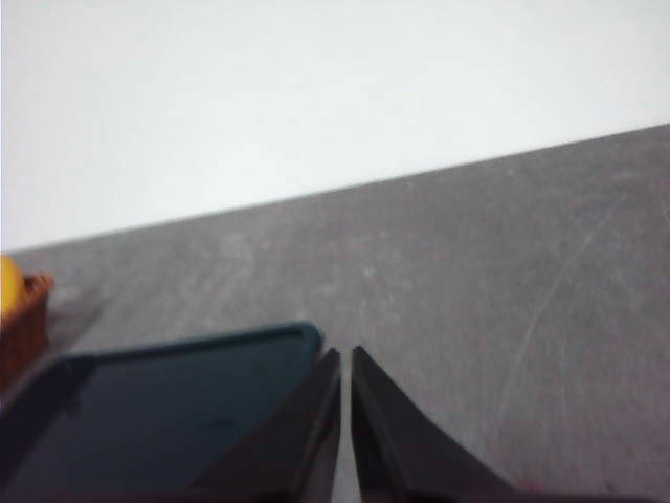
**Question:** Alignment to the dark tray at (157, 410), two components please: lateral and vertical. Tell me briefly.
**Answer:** Approximately 14.2 cm left and 17.3 cm down.

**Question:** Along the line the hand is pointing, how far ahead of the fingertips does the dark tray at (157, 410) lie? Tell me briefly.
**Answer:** 19.0 cm ahead.

